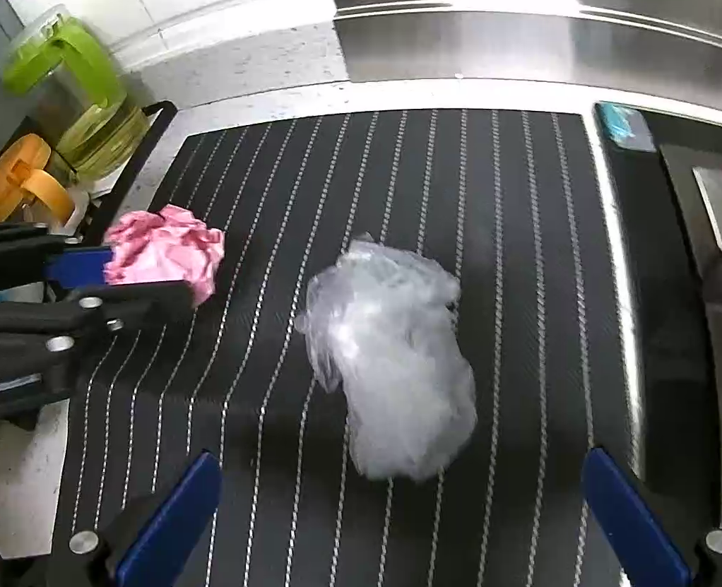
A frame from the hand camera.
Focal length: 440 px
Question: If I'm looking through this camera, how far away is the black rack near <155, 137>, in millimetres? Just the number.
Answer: 338

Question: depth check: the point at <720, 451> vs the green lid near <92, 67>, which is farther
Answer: green lid near <92, 67>

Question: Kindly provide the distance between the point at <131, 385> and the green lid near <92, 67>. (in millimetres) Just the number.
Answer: 229

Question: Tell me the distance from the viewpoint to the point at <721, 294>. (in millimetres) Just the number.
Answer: 150

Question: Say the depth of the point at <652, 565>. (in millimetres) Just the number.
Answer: 59

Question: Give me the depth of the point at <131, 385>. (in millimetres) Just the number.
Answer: 220

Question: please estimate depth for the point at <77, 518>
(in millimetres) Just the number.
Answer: 188

